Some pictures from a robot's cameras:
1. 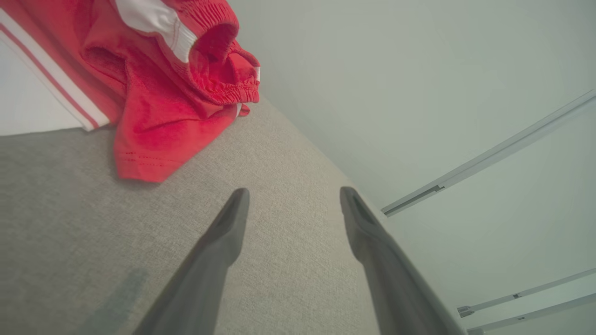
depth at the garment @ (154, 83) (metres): 0.182
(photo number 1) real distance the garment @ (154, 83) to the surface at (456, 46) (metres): 0.724
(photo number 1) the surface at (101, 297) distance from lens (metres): 0.124
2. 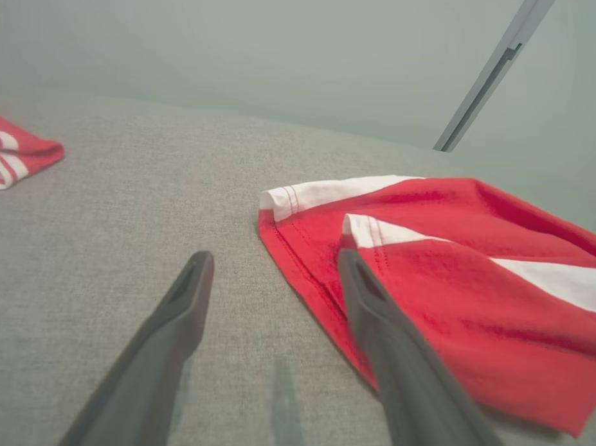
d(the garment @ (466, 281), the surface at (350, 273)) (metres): 0.104
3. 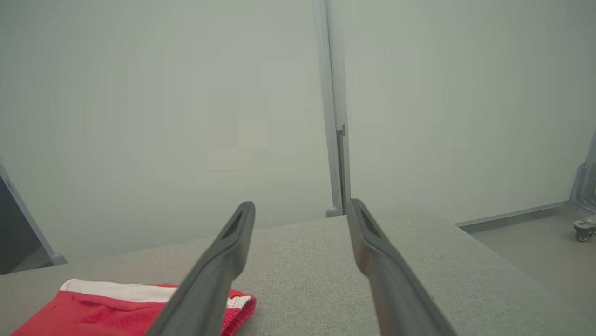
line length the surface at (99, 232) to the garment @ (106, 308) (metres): 0.560
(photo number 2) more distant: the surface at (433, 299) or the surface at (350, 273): surface at (433, 299)
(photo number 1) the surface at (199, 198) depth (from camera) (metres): 0.196
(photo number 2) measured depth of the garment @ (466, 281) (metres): 0.169
